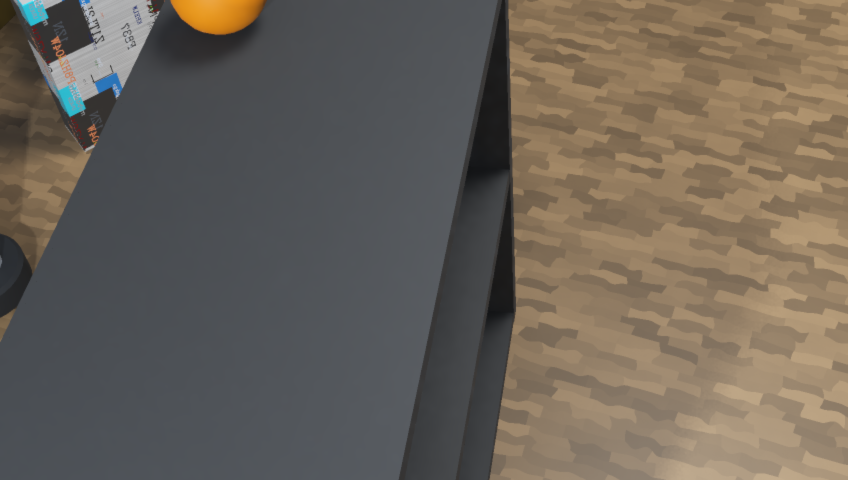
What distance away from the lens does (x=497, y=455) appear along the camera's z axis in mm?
1020

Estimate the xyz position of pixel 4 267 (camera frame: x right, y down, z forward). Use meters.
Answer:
(-0.414, 0.027, 1.155)

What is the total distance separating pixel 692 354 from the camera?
1.07 metres

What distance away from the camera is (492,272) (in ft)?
2.91

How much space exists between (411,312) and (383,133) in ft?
0.45

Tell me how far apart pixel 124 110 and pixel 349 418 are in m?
0.28

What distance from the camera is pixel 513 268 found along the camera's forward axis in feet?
3.46

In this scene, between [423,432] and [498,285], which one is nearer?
[423,432]

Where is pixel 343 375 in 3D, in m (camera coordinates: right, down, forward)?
(-0.041, 0.069, 0.596)

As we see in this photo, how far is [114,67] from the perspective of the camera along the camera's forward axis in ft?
4.11

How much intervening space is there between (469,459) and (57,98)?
2.011 ft

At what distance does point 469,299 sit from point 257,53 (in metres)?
0.24

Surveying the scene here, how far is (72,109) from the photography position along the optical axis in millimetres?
1254

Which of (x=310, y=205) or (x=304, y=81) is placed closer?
(x=310, y=205)

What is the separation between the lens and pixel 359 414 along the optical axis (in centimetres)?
58.1

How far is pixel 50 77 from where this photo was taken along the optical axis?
4.033 ft

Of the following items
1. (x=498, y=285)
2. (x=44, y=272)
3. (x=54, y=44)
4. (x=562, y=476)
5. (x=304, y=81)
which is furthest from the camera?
(x=54, y=44)

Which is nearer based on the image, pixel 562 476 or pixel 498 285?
pixel 562 476

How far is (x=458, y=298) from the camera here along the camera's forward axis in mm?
868

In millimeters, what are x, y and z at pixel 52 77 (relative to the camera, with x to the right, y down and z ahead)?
(-386, -169, 1217)

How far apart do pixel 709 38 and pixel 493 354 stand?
50.7 centimetres

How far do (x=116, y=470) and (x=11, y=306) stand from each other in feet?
2.10

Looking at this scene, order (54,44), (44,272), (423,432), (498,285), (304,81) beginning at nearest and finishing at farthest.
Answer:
(44,272) → (304,81) → (423,432) → (498,285) → (54,44)
